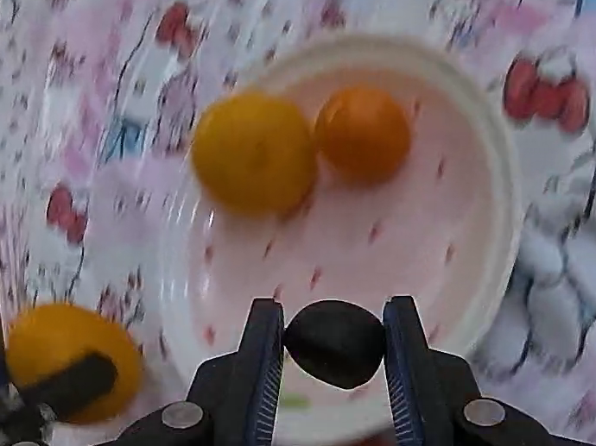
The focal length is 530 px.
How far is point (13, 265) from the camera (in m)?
0.445
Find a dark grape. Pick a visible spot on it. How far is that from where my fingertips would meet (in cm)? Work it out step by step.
Where the fingertips would meet: at (337, 327), depth ≈ 12.9 cm
Dark grape: at (335, 344), depth ≈ 11.5 cm
Ahead = object depth - fingertip depth = 11.5 - 12.9 = -1.4 cm
Right of the fingertips ≈ -0.1 cm
Down from the fingertips ≈ 0.0 cm
Distance = √(ahead² + right² + down²) = √((-1.4)² + (-0.1)² + 0.0²) = 1.4 cm
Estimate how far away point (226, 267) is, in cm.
28.6
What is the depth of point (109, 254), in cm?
33.0
